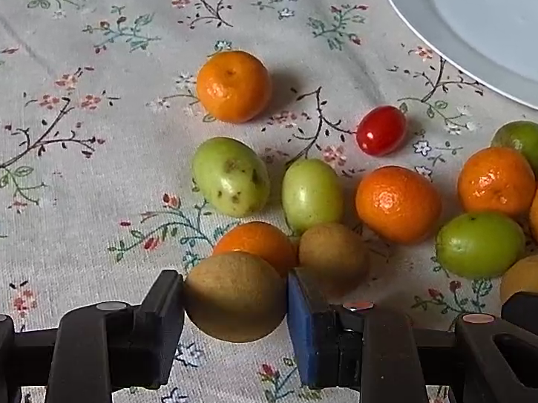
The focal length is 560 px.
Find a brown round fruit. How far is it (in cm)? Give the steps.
Location: (236, 297)
Edge pixels: (235, 251), (235, 342)
Apparent size = 342 - 251 = 91 px
Physical size ≈ 2.5 cm
Depth = focal length · physical size / apparent size = 560 · 2.5 / 91 = 15.4 cm
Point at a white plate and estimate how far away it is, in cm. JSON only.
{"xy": [504, 10], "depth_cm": 33.3}
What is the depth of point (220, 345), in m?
0.183
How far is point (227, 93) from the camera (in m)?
0.239
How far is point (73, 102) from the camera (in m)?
0.254
